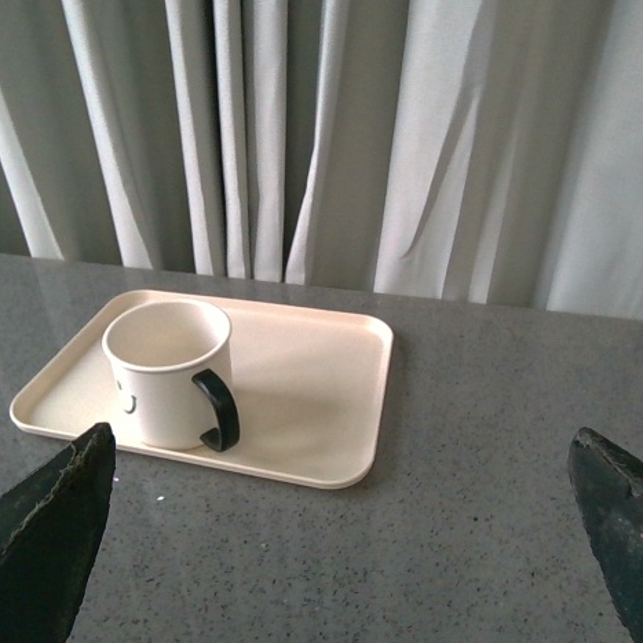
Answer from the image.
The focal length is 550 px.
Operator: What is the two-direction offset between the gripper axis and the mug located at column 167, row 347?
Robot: left 120 mm, then down 186 mm
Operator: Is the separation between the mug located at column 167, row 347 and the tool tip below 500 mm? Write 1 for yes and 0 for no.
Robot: 1
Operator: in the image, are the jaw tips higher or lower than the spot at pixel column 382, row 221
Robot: lower
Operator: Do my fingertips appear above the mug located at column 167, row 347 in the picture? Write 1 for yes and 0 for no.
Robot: 0
